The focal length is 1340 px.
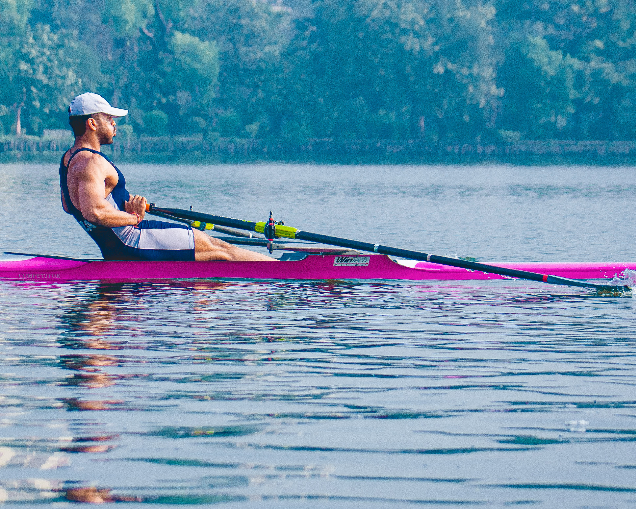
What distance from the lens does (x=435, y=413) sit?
748cm

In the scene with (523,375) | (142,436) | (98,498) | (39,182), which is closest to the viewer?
(98,498)

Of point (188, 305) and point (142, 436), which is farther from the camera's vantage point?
point (188, 305)

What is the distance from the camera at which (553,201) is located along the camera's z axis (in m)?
34.5

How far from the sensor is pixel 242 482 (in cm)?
590

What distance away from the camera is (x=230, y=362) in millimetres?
9202

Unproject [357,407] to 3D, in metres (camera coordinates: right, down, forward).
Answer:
(0.22, 0.86, 7.59)

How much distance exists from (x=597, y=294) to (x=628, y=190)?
1130 inches

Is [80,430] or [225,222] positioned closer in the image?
[80,430]

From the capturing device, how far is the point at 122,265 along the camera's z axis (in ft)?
42.8

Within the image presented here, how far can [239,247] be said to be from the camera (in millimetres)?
13450

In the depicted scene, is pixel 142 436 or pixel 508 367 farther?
pixel 508 367

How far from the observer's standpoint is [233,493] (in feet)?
18.8

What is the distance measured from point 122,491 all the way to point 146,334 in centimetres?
480

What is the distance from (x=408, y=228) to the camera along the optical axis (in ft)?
80.8

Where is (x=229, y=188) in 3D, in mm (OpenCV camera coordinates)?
(-2678, -2014, 40537)

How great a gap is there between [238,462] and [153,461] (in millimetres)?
391

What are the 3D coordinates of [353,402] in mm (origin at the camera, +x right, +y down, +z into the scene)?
(202, 849, 7745)

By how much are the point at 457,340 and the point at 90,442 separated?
4.42 metres

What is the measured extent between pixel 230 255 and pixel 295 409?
233 inches

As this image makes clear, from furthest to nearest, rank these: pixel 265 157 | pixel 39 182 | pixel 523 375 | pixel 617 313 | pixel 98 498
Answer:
pixel 265 157
pixel 39 182
pixel 617 313
pixel 523 375
pixel 98 498

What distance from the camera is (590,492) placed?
5.84 metres

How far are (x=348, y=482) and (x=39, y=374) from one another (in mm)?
3317
